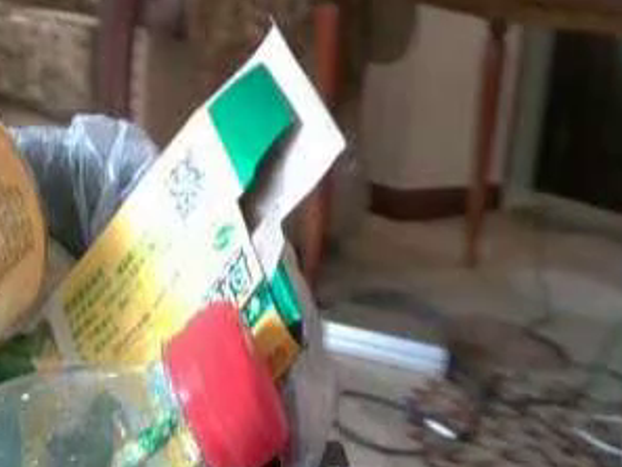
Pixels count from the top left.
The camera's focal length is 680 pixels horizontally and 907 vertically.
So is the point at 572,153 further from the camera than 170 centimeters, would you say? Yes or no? Yes
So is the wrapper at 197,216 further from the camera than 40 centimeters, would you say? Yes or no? No
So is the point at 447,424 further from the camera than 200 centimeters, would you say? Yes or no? No
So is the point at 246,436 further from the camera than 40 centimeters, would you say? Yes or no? No
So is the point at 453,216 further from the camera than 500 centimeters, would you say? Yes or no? No
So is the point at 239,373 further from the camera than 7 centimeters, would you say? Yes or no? Yes
